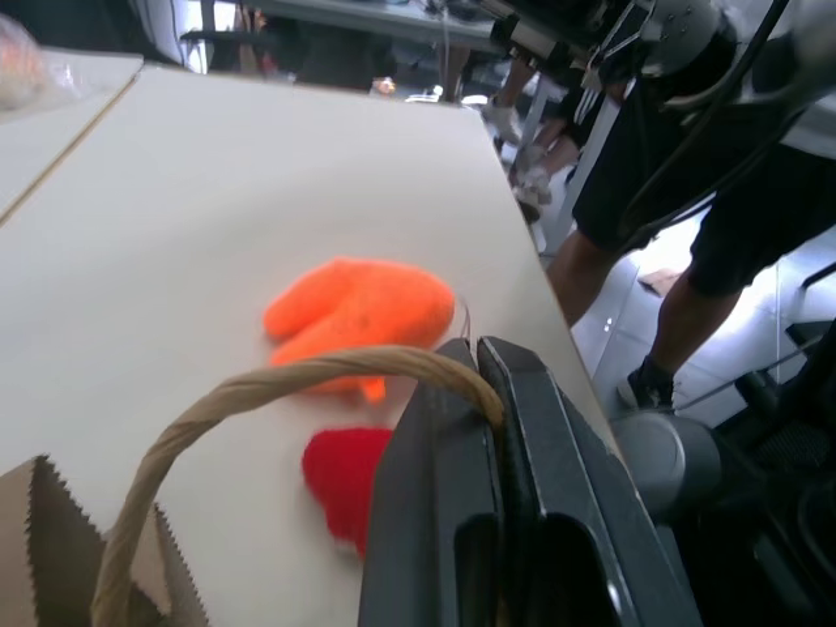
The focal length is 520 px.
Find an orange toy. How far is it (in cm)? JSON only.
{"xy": [349, 303], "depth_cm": 29.8}
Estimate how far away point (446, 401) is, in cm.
7.1
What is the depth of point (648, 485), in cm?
44.2
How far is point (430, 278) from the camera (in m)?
0.319
